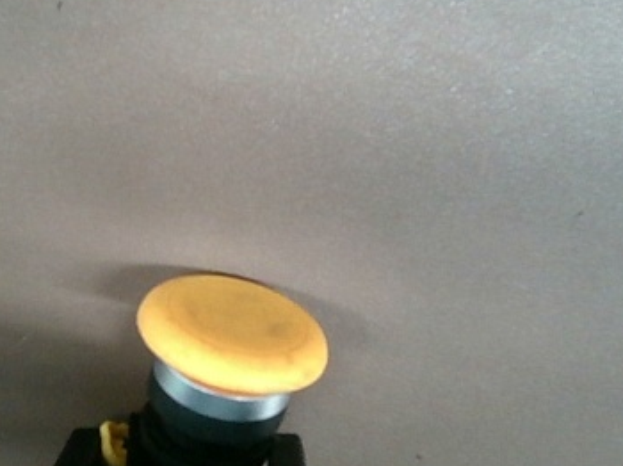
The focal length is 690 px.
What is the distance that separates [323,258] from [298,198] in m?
0.016

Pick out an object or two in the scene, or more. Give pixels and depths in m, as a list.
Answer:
- button [234,333]: 0.133 m

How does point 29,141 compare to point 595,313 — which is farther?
point 595,313

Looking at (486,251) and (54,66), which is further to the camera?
(486,251)

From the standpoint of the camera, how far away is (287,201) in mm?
152

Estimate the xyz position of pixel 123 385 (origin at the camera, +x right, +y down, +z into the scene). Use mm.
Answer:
(-44, 36, 157)

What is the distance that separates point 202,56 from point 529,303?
97 mm

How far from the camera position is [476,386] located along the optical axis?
6.99 inches

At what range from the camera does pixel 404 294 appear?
0.165 m

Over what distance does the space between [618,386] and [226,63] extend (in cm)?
13.0

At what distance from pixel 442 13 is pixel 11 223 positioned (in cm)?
10.0

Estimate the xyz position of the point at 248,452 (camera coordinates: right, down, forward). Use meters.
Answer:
(-0.013, 0.044, 0.137)

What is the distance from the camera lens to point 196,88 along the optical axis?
14.0 cm

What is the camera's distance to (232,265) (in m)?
0.154

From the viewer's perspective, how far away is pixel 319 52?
5.63 inches

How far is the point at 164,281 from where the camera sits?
0.151 meters

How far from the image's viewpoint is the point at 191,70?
138mm
